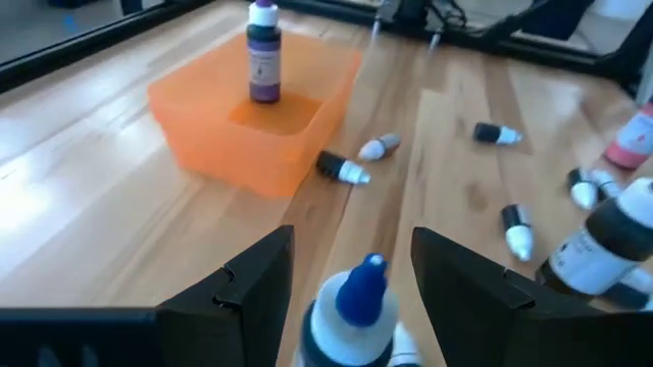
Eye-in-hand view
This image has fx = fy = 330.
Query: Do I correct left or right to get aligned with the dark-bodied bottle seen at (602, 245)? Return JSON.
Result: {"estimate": "right"}
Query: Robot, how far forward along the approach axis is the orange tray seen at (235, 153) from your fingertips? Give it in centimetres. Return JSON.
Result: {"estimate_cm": 14.1}
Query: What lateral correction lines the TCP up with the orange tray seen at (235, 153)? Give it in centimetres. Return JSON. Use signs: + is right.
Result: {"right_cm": -8.0}
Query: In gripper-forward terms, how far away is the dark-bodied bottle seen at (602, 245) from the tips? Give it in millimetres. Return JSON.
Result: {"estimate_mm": 71}
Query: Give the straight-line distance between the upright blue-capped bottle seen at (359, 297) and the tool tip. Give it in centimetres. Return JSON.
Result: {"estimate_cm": 1.9}
